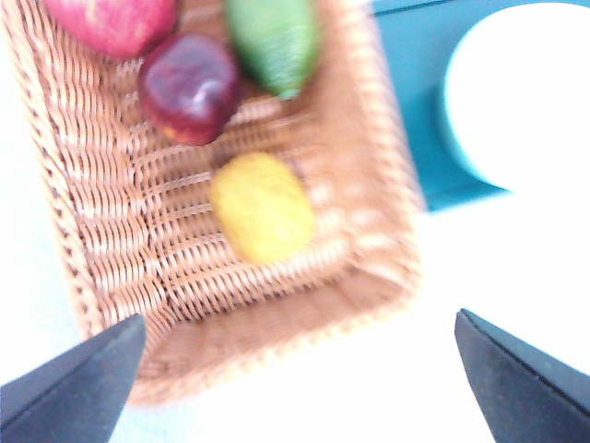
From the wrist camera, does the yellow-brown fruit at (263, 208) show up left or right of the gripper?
Left
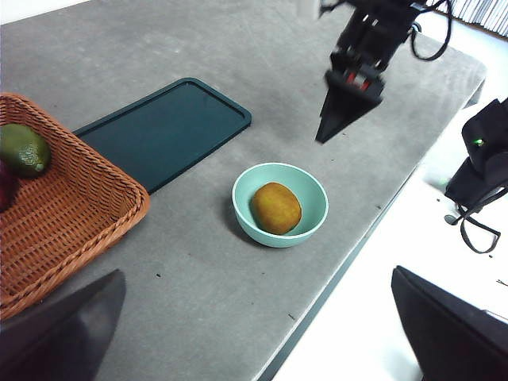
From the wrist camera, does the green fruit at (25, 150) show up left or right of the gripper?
Left
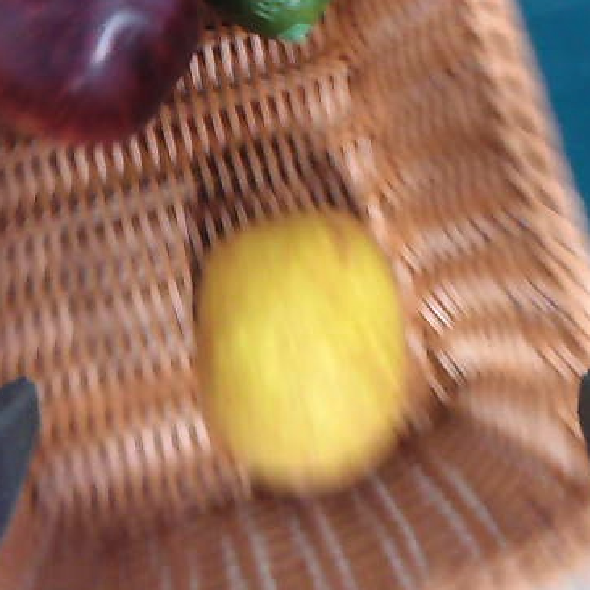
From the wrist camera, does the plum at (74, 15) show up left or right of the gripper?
Left
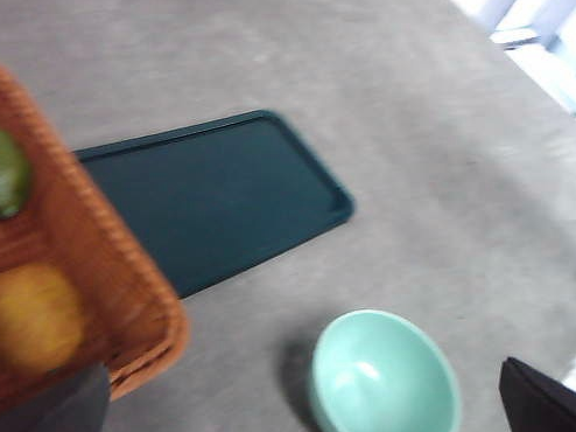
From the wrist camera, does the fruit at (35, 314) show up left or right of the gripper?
Left
